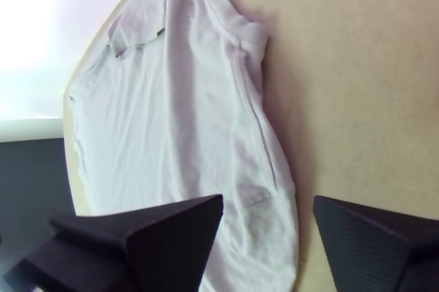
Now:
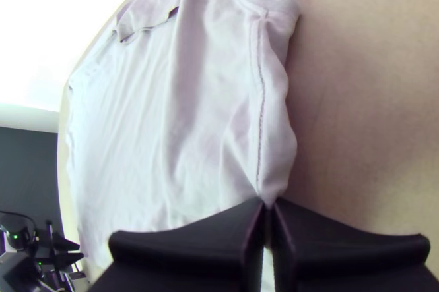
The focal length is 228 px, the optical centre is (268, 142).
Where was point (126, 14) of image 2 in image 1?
[117, 31]
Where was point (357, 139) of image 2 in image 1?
[318, 144]
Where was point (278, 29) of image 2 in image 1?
[251, 57]
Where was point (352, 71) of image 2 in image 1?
[312, 88]
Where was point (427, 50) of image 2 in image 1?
[378, 65]
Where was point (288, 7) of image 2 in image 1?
[257, 36]
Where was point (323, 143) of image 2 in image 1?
[292, 148]
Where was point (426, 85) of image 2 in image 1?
[375, 97]
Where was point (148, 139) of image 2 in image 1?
[155, 146]
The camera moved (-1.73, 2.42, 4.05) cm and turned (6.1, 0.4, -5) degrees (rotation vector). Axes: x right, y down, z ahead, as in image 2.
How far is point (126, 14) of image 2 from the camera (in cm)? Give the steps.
In image 1: (117, 31)
Lens distortion: too large to triangulate
Estimated depth ≈ 25.9 cm
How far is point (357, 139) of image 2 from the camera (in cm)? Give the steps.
In image 1: (318, 144)
Lens distortion: too large to triangulate
Estimated depth ≈ 12.6 cm
